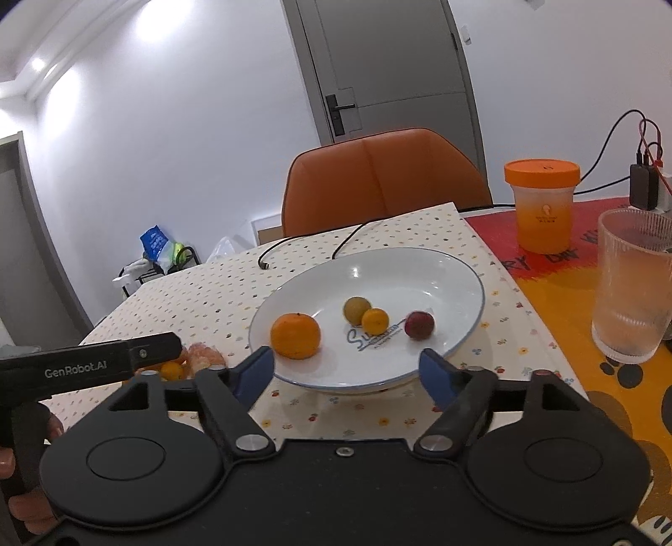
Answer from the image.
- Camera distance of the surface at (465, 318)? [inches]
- 8.9 inches
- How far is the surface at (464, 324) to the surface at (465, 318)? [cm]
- 0.8 centimeters
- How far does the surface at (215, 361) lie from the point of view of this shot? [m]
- 0.270 meters
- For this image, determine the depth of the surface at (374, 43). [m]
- 1.319 meters
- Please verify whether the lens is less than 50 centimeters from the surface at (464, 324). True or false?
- True
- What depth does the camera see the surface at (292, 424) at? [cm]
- 20.8 centimeters
